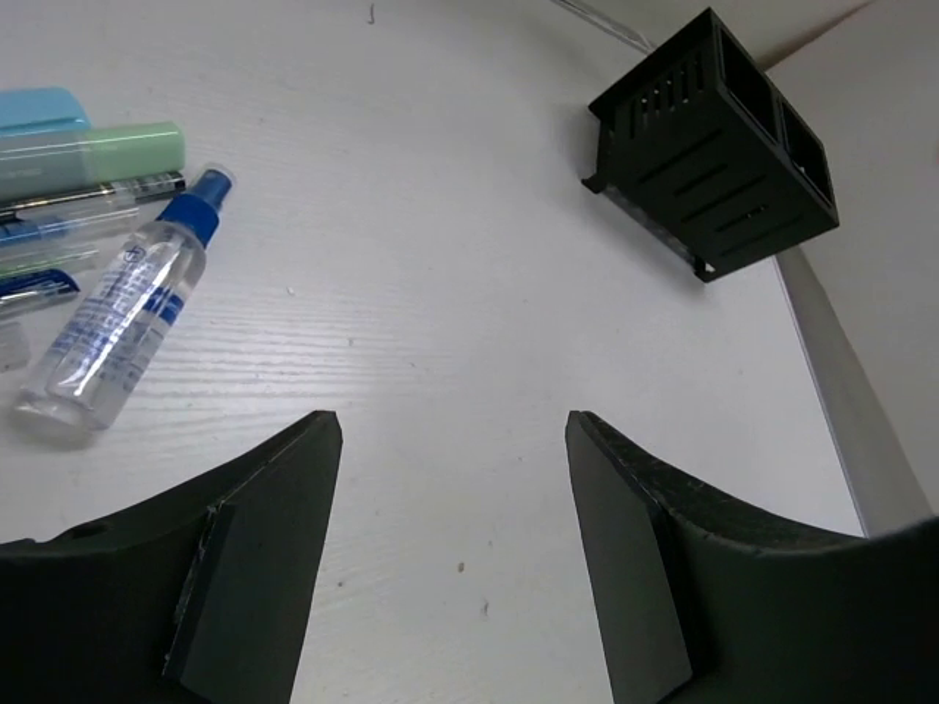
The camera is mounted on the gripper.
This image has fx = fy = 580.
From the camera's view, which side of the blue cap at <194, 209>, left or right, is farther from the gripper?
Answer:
left
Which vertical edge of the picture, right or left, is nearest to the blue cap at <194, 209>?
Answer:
left
